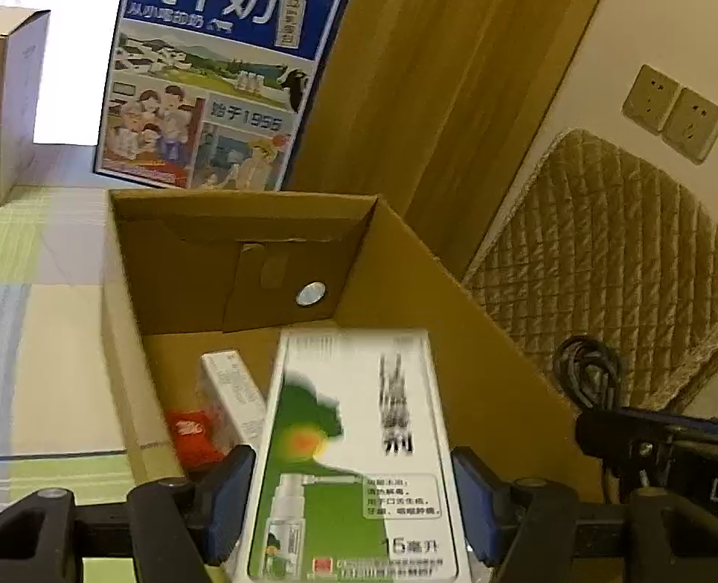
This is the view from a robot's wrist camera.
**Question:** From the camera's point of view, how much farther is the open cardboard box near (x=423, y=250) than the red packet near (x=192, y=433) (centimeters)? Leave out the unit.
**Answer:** 7.2

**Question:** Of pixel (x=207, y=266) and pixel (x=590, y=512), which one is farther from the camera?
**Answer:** pixel (x=207, y=266)

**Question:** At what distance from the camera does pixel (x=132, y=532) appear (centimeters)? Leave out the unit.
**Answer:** 7.8

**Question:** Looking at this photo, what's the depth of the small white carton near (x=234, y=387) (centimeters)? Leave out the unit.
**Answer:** 34.6

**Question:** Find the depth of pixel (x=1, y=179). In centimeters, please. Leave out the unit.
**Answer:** 45.7

